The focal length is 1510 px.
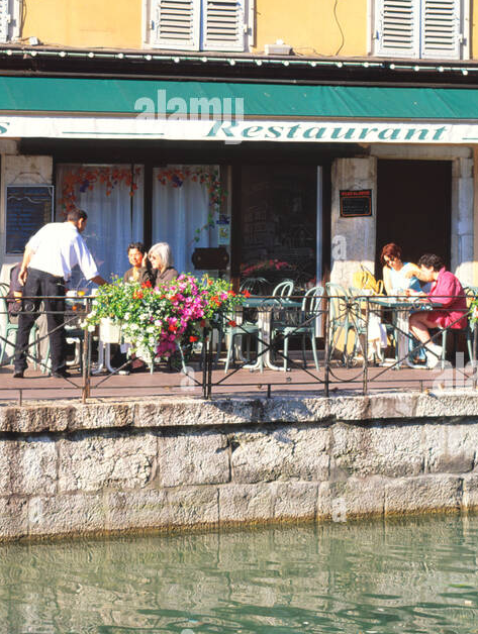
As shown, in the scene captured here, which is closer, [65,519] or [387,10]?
[65,519]

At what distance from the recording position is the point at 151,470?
12.6m

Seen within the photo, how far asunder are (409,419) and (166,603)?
326 cm

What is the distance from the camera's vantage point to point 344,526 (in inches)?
523

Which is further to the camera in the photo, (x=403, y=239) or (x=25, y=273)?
(x=403, y=239)

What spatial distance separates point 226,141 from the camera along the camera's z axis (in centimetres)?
1609

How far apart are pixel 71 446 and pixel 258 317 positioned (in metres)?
2.99

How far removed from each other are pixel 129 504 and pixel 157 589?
128 cm

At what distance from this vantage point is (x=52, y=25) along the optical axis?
1570 cm

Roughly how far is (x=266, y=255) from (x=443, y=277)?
265cm

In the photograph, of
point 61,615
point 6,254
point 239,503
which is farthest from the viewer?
point 6,254

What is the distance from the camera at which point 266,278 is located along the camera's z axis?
16827 mm

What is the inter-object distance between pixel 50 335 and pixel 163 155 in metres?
3.89

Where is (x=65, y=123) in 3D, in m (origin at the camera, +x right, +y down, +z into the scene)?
(-1.70, -1.88, 14.61)

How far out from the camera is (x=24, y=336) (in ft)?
44.3

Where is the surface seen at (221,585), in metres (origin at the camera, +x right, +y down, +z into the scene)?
(-0.13, 2.00, 11.58)

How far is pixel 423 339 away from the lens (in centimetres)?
1514

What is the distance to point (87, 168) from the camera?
1617 centimetres

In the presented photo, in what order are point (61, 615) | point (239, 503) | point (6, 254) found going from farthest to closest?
1. point (6, 254)
2. point (239, 503)
3. point (61, 615)

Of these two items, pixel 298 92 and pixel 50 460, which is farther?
pixel 298 92

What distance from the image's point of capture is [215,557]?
12.3 metres

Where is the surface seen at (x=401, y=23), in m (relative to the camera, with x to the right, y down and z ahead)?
(1.85, -3.33, 16.99)

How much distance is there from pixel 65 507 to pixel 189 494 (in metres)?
1.07
